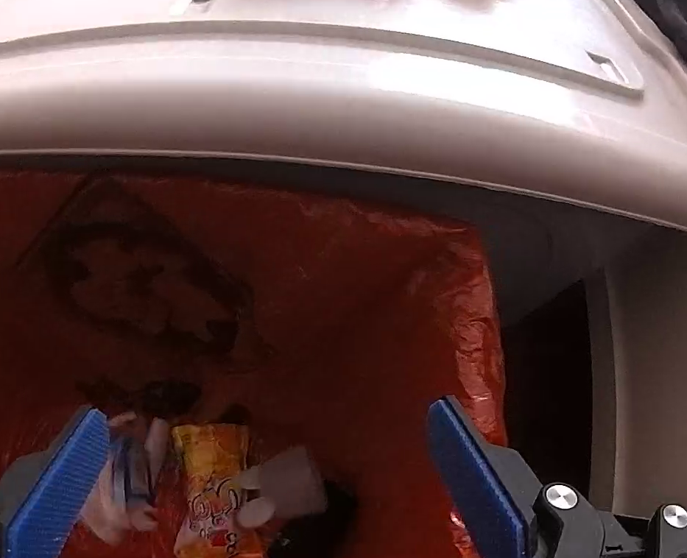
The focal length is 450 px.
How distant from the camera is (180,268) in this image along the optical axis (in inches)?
9.71

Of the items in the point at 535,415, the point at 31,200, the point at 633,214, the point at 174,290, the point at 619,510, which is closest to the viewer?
the point at 633,214

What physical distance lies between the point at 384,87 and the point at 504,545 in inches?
5.93

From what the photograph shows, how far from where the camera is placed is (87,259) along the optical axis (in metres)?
0.248

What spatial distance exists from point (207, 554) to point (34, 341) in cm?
24.8

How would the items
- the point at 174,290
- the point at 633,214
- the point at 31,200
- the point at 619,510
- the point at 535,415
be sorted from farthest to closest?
the point at 535,415
the point at 619,510
the point at 174,290
the point at 31,200
the point at 633,214

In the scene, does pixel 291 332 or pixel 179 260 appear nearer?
pixel 179 260

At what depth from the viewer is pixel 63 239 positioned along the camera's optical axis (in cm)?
23.3

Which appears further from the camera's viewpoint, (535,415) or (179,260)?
(535,415)

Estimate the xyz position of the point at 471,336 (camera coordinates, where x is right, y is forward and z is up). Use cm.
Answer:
(5.1, 17.4, -2.2)

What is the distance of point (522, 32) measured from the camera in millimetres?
207

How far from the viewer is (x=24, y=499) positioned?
0.198 ft

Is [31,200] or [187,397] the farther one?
[187,397]

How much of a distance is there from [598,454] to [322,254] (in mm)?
324

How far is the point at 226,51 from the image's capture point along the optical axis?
173mm

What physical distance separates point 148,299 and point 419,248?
0.183 meters

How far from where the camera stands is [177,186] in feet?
0.633

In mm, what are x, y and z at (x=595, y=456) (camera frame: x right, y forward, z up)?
(237, 345, -155)

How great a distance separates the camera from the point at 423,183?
0.621ft

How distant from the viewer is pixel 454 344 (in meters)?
0.175

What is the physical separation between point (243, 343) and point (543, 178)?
0.220 m

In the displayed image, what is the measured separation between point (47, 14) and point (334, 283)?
23.4 centimetres

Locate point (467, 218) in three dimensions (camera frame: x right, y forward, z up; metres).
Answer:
(0.060, 0.210, 0.029)
